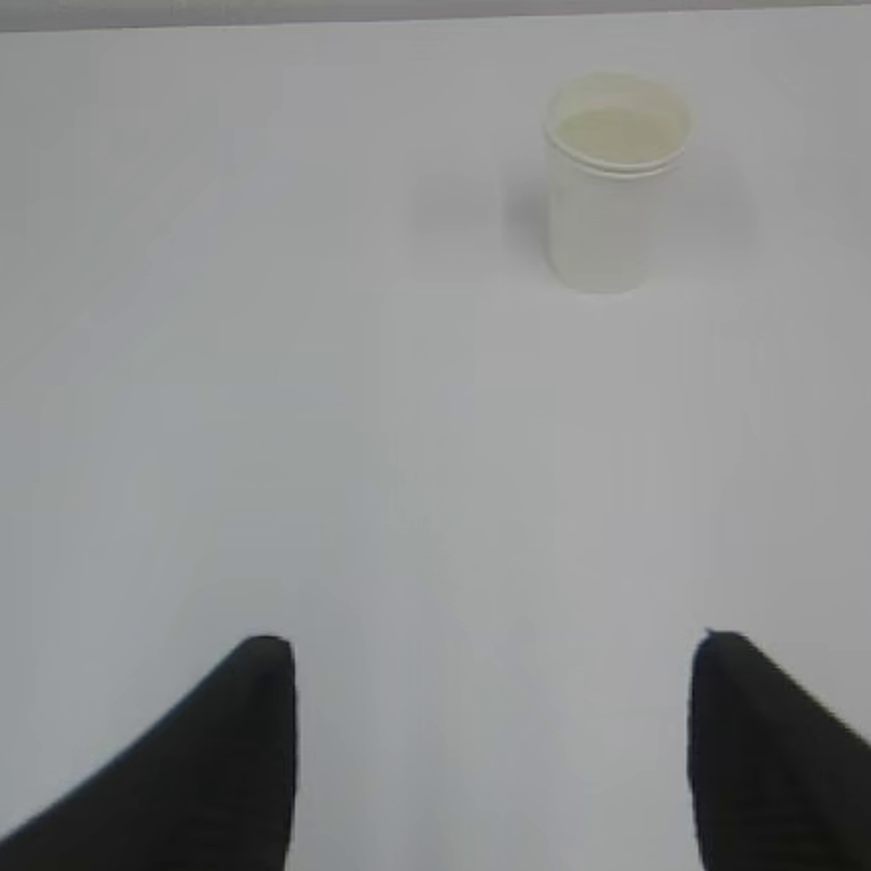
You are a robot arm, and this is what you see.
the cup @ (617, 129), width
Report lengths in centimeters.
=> About 5.2 cm.
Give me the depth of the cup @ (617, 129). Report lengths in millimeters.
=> About 472 mm.
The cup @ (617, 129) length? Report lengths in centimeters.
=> About 10.3 cm.
